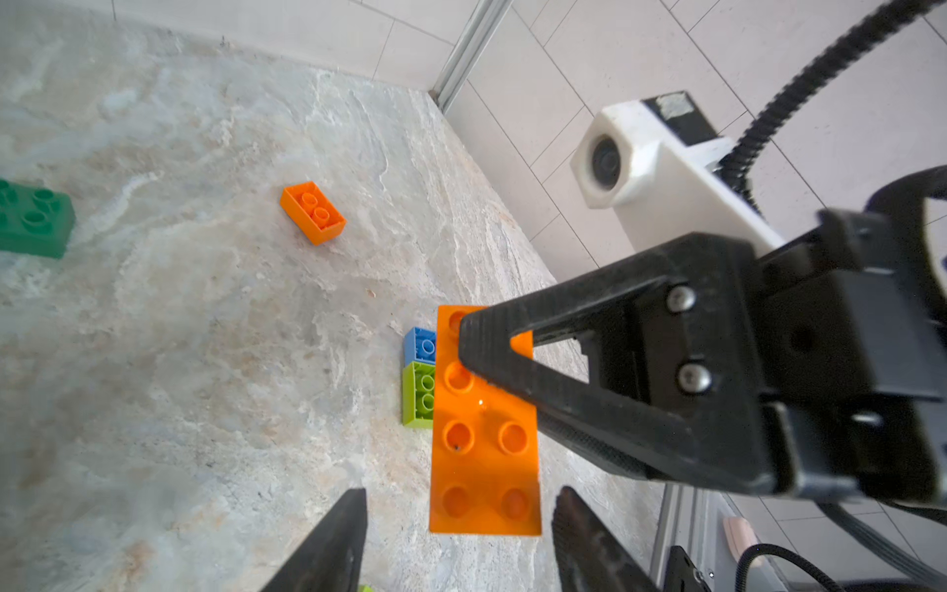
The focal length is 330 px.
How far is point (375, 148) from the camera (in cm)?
42.1
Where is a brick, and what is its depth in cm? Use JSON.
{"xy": [485, 461], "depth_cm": 9.5}
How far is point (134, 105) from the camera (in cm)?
26.4
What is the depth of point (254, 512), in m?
0.194
